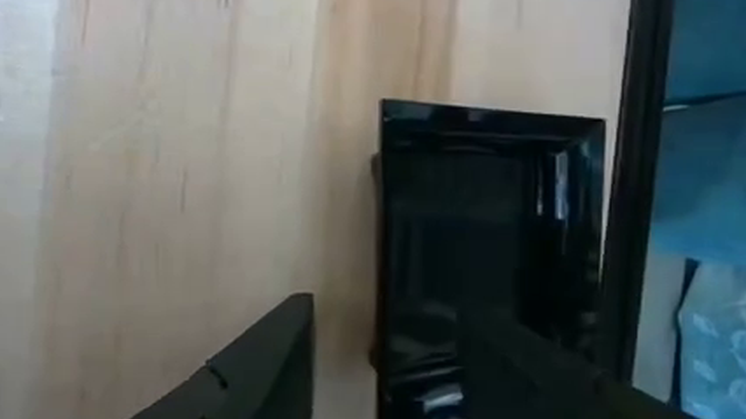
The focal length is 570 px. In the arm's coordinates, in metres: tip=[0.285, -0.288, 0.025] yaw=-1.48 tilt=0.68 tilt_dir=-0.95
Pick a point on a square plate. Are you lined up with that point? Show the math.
Square plate: at (487, 263)
Where the gripper would land if lowered vertically: (386, 323)
Offset right in the image ≈ 0.021 m
Offset up in the image ≈ 0.011 m
Image right, in the arm's axes = (cos(yaw), sin(yaw)) = (cos(-1.48), sin(-1.48)) = (0.091, -0.996)
Image up, in the arm's axes = (-sin(yaw), cos(yaw)) = (0.996, 0.091)
Move = offset right × image right + offset up × image up = 0.021 × (0.091, -0.996) + 0.011 × (0.996, 0.091) = (0.013, -0.020) m
Goal = tip + move = (0.285, -0.288) + (0.013, -0.020) = (0.298, -0.308) m
Distance to move = √(0.013² + (-0.020)²) = 0.024 m
Lined up (within 0.02 m)? 0.024 ≥ 0.02, so no
